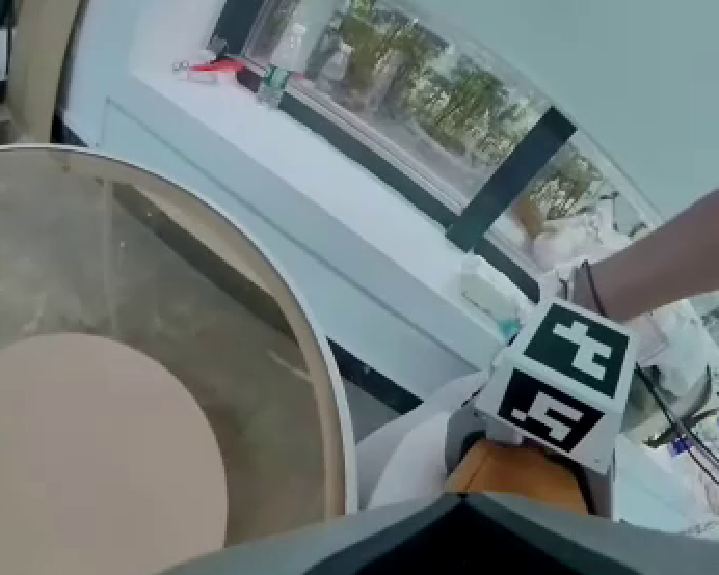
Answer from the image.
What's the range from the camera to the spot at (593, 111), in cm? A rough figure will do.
47 centimeters
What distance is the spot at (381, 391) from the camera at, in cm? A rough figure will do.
78 centimeters
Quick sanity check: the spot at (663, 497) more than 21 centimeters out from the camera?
Yep
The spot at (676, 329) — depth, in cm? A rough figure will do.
42 centimeters
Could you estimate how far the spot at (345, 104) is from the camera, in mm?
973 millimeters
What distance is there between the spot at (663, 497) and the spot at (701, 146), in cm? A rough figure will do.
103 centimeters
